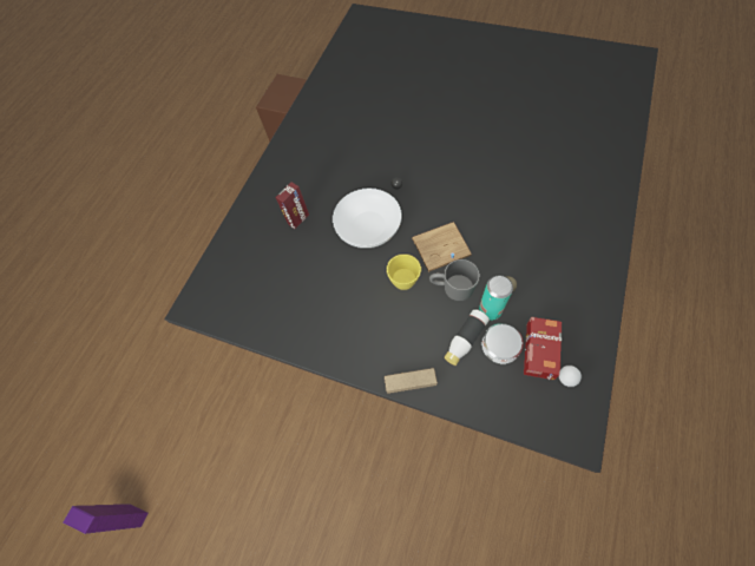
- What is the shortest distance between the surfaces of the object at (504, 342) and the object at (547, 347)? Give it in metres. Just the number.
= 0.01
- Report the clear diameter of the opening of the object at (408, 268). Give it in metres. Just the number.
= 0.08
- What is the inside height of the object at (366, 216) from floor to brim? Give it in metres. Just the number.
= 0.04
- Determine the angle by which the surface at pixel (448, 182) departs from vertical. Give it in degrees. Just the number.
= 90
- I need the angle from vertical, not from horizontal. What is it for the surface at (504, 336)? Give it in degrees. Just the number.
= 90
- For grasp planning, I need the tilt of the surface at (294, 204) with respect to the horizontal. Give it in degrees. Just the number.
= 90
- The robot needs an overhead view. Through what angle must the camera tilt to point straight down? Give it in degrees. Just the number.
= 26
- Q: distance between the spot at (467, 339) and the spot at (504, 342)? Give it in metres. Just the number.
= 0.08
